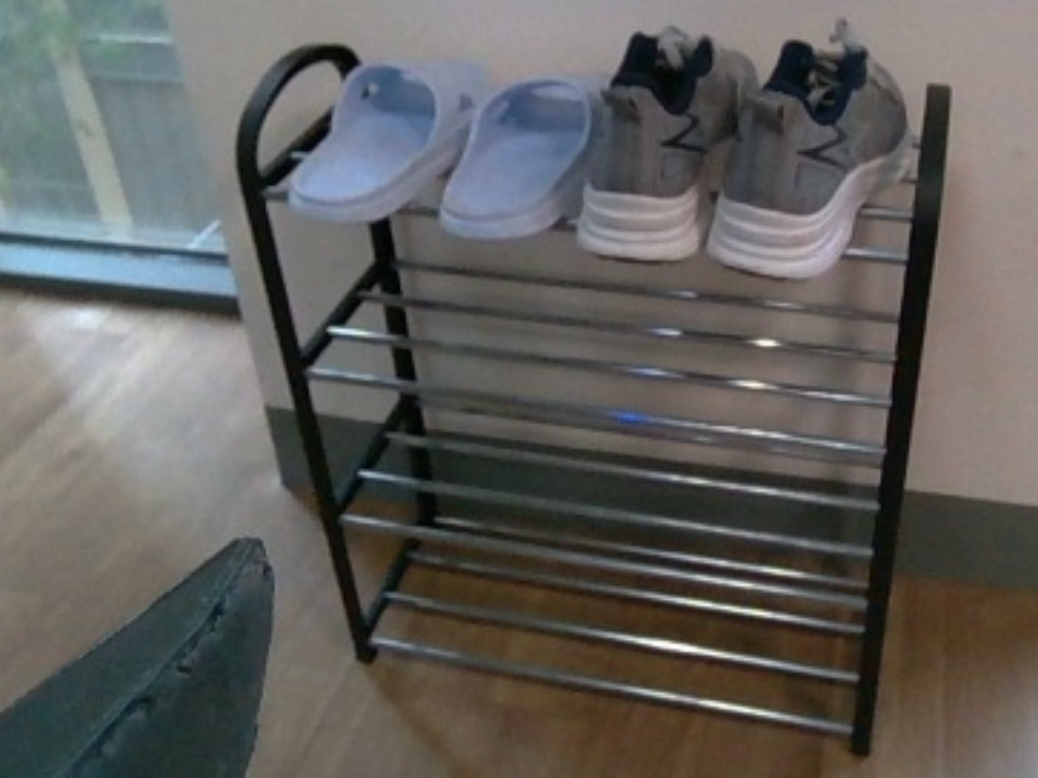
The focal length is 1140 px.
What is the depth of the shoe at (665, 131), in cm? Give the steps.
Actual size ≈ 15.2 cm
Endpoints: (621, 256), (699, 38)
Apparent size = √((699 - 621)² + (256 - 38)²) = 232 px
Distance from the camera = focal length × actual size / apparent size = 1140 × 15.2 / 232 = 74.7 cm
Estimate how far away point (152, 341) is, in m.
1.662
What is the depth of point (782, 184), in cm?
70.8
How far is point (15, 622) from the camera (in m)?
1.204
